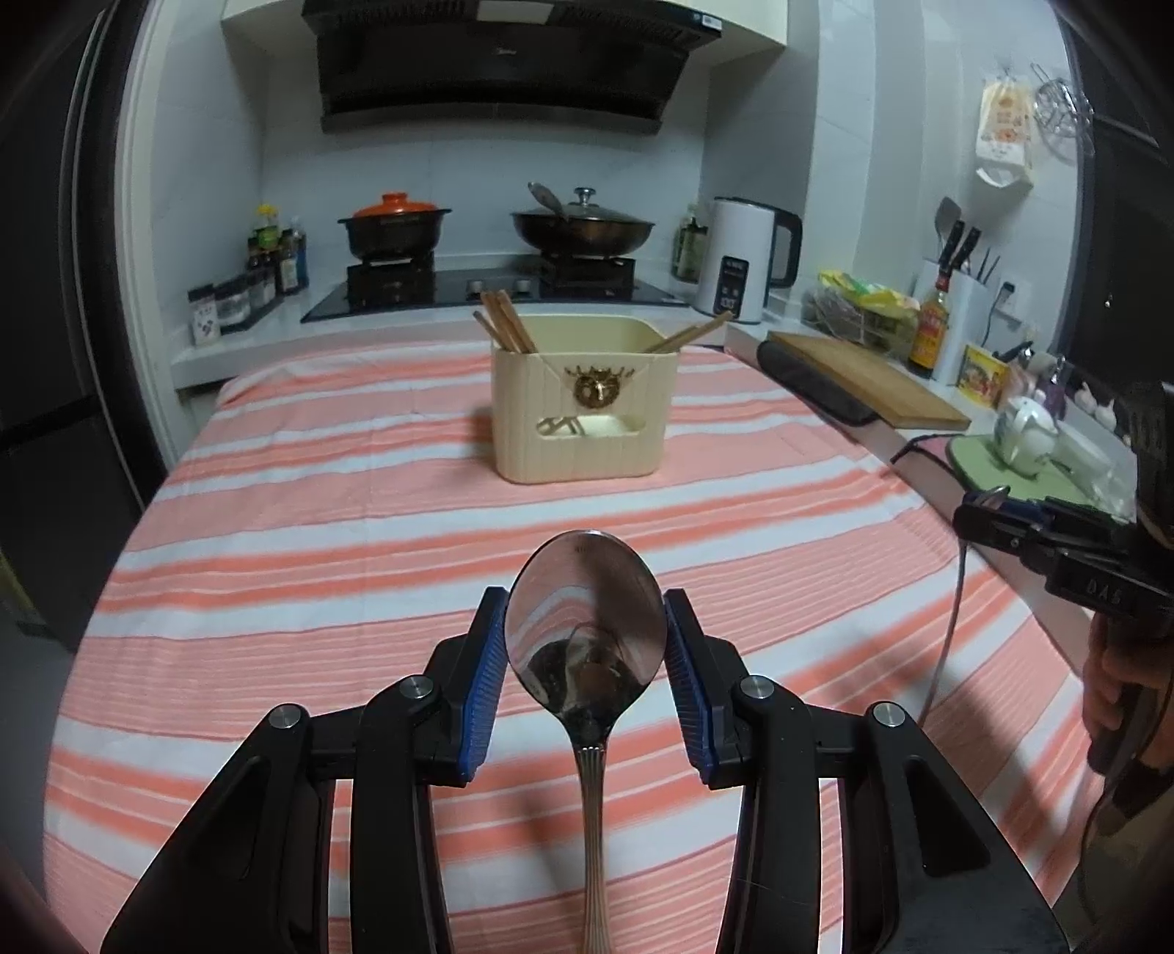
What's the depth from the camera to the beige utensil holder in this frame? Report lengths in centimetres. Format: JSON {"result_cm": 36.3}
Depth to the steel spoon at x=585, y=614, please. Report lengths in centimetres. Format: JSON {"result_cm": 9.9}
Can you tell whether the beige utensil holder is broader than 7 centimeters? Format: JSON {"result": true}
